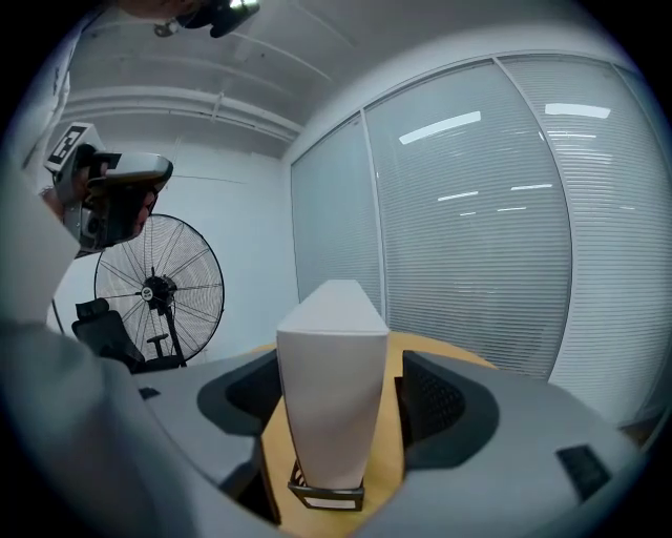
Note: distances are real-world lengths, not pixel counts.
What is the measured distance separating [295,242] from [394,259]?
4.049 feet

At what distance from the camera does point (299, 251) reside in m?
1.800

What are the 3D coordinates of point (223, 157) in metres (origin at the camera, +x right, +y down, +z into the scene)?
(-1.387, -1.353, 1.444)

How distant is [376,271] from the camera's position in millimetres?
1130

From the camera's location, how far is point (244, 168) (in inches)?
64.19

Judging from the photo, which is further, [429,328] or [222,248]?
[222,248]

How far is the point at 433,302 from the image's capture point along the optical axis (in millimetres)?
859

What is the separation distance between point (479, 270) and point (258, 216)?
211.2 centimetres

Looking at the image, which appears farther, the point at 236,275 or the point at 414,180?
the point at 236,275

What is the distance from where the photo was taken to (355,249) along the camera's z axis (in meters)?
1.250

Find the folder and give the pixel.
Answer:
[331,398]

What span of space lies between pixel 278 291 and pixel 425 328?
1609 mm

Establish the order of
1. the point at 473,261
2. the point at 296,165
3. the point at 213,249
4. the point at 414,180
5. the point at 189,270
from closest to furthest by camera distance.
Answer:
1. the point at 189,270
2. the point at 473,261
3. the point at 414,180
4. the point at 213,249
5. the point at 296,165

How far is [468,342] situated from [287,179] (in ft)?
7.923

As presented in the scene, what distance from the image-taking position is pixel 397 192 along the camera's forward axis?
0.951m

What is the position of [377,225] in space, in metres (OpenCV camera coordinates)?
(0.277, -0.299, 1.063)

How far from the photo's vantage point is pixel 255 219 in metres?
1.730

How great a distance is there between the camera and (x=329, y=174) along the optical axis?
1369 mm
